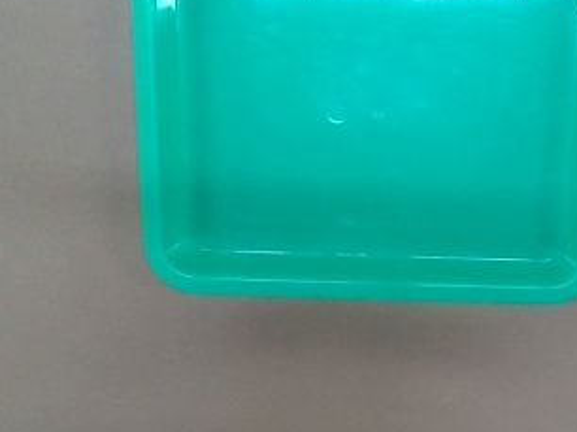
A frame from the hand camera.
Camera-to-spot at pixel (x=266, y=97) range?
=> 0.533 m
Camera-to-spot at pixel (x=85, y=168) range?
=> 0.564 m
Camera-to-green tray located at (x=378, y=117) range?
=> 0.527 m
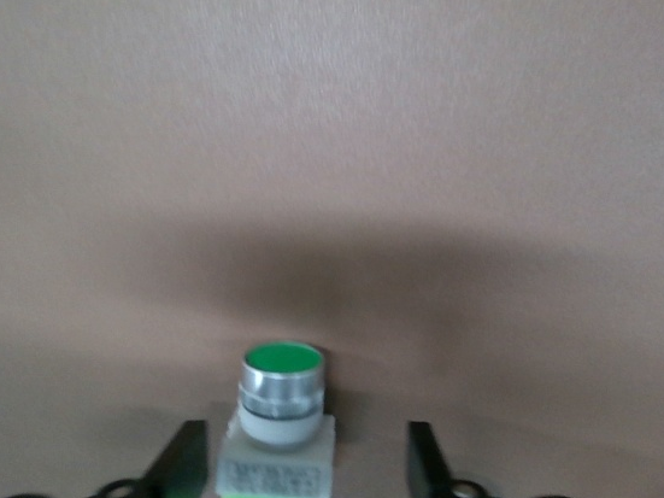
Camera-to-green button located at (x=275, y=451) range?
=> 0.150 m
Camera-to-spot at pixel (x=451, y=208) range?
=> 0.149 m
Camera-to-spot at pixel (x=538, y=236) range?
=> 0.151 m
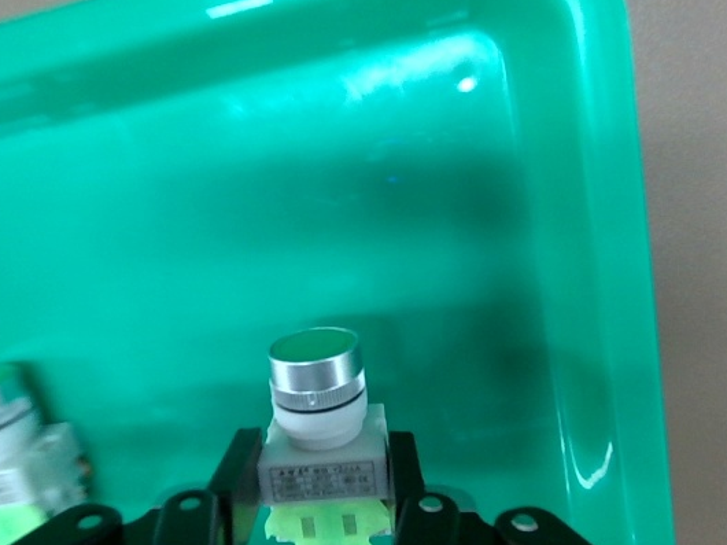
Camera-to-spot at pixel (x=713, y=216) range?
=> 0.166 m
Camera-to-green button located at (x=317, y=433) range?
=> 0.150 m
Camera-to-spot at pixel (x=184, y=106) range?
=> 0.167 m
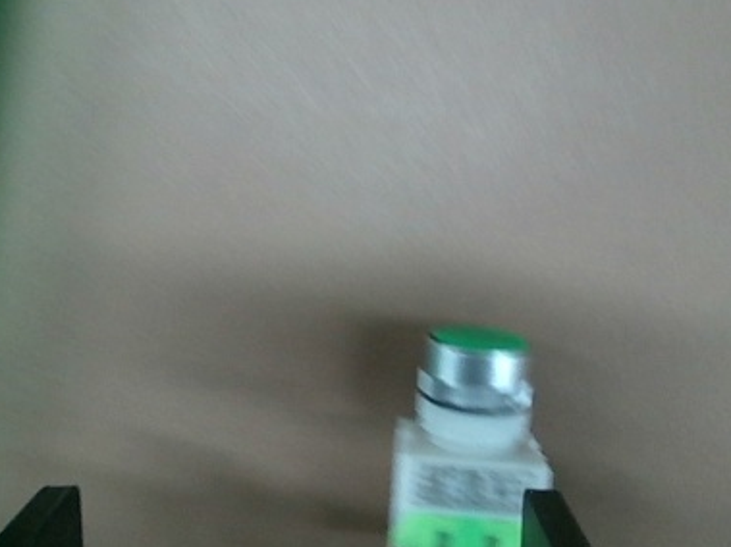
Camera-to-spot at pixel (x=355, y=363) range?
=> 0.213 m
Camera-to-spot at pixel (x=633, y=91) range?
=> 0.199 m
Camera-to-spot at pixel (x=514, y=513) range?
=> 0.192 m
